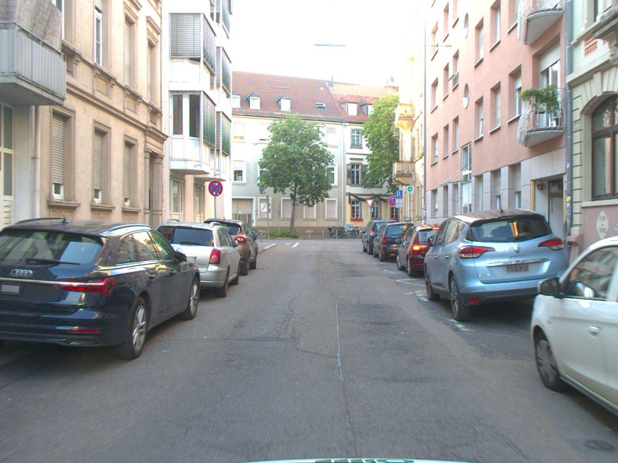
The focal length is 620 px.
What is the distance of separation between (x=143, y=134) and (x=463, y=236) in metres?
13.8

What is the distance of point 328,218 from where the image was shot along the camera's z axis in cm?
6800

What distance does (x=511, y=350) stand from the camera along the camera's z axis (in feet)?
24.4

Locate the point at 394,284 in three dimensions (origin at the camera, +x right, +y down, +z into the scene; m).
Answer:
(2.11, 1.24, 15.28)

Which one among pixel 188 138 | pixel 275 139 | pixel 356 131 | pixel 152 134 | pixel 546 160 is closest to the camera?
pixel 546 160

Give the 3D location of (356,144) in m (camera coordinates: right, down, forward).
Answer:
(5.33, -9.31, 69.28)

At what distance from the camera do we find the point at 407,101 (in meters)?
42.4

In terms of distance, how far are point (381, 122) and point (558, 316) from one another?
57.2 m

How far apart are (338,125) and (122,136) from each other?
51316mm

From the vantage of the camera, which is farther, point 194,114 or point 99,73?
point 194,114

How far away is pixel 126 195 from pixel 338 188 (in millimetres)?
50365

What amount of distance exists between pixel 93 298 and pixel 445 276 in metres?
6.45

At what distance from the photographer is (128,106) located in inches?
758

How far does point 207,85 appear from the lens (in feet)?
84.6

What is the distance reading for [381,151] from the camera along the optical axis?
6184 cm

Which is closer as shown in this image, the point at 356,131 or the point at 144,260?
the point at 144,260

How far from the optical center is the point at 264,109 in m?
66.4

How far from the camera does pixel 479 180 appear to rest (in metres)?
23.9

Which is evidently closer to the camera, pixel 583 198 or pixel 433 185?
pixel 583 198

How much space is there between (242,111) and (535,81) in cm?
4999

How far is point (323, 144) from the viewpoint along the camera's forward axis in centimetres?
6107

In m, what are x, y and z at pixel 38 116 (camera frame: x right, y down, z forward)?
(-5.54, -2.26, 13.01)

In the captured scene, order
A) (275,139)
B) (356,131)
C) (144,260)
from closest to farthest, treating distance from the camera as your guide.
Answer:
1. (144,260)
2. (275,139)
3. (356,131)
